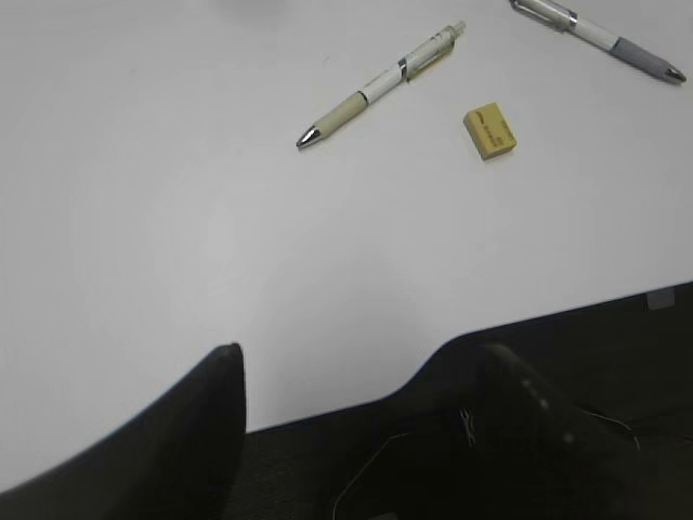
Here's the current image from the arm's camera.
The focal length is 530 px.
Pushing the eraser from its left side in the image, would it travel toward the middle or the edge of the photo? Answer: The edge.
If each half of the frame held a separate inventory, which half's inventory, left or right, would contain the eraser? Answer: Right.
